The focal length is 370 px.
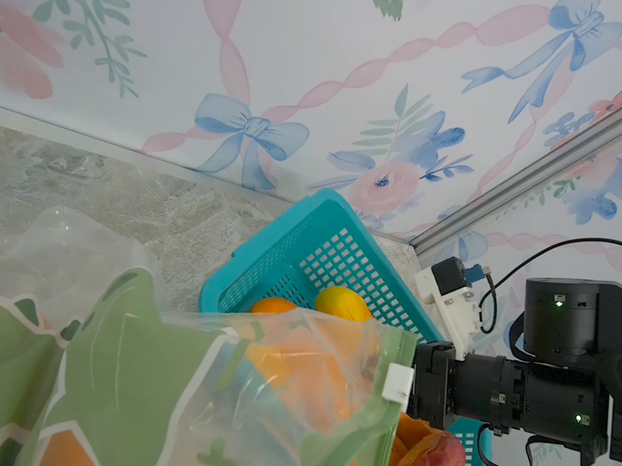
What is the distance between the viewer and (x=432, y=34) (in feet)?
1.394

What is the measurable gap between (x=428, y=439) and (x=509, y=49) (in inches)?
17.20

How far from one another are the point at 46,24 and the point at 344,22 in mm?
255

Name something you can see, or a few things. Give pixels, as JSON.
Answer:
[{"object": "zip-top bag", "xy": [145, 373]}]

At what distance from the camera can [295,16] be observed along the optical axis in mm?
367

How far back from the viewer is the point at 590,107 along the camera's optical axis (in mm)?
607

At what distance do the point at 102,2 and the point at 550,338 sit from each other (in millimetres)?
430

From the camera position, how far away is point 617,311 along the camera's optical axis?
0.271m

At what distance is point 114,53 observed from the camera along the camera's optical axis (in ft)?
1.136

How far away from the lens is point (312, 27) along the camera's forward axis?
0.379m

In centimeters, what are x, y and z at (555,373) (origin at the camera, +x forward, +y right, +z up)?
(29.3, 20.0, -10.9)

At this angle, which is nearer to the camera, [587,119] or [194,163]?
[194,163]

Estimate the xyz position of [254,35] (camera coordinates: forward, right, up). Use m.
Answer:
(0.370, -0.053, 0.171)

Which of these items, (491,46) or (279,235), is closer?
(279,235)

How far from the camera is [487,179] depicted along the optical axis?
71.0 centimetres

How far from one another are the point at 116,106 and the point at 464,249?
2.211ft

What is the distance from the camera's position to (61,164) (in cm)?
34.8

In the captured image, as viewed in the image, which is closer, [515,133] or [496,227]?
[515,133]
